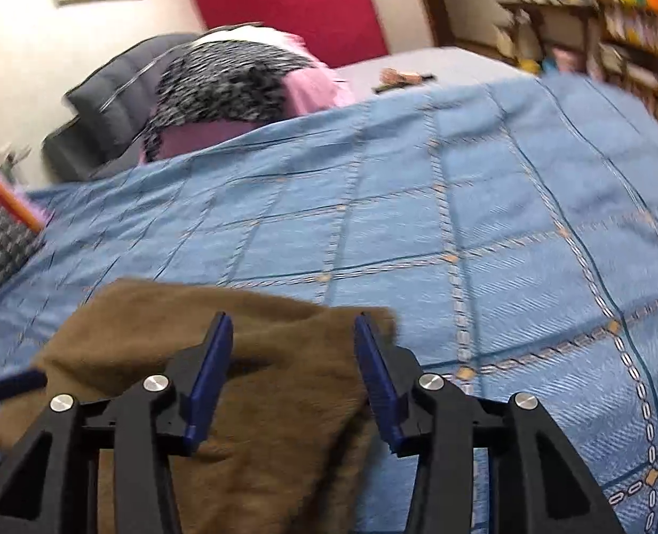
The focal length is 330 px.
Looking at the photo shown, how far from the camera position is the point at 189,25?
2478 mm

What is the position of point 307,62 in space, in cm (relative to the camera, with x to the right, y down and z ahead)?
(-7.7, -94.2, 130.9)

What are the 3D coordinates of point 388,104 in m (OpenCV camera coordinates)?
(0.128, -0.323, 0.601)

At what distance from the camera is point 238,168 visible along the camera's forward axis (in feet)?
2.04

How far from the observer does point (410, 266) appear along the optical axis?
12.61 inches

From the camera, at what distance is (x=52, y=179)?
3.512 ft

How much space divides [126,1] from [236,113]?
1941 millimetres

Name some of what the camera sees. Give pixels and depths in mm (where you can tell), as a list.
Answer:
- dark headboard cushion (118, 103): 1218 mm
- pants (262, 449)

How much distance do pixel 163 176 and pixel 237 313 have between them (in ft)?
1.98

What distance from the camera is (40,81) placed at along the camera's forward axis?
3.039 feet

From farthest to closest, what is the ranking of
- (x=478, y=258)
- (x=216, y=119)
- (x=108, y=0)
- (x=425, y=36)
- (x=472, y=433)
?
(x=425, y=36), (x=108, y=0), (x=216, y=119), (x=478, y=258), (x=472, y=433)

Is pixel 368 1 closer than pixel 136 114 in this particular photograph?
No

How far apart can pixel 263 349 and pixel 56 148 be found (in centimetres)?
153.9

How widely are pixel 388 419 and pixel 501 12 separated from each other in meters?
4.40

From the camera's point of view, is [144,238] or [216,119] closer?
[144,238]

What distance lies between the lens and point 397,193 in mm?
422

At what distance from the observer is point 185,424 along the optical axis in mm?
66

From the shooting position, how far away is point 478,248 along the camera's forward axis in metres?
0.31
